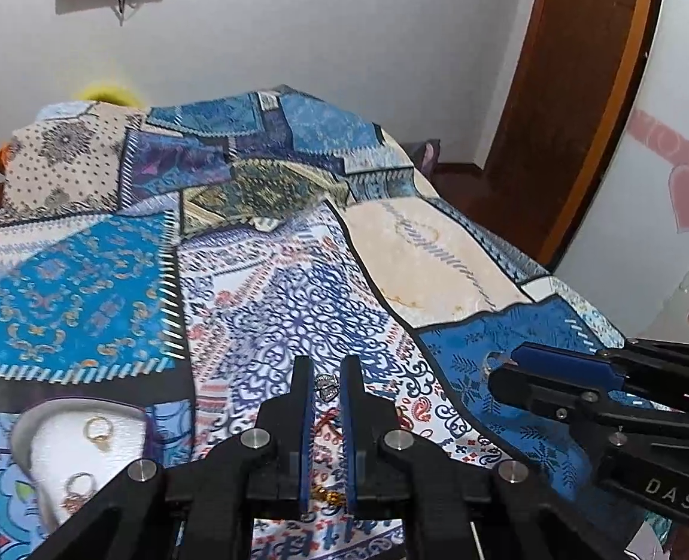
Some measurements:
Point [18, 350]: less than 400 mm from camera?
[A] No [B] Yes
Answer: [B] Yes
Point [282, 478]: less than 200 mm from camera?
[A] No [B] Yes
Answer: [B] Yes
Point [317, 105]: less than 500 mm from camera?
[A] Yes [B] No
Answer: [B] No
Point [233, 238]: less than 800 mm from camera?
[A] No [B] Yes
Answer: [B] Yes
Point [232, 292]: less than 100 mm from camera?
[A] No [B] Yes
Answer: [A] No
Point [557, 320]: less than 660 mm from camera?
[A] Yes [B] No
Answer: [A] Yes
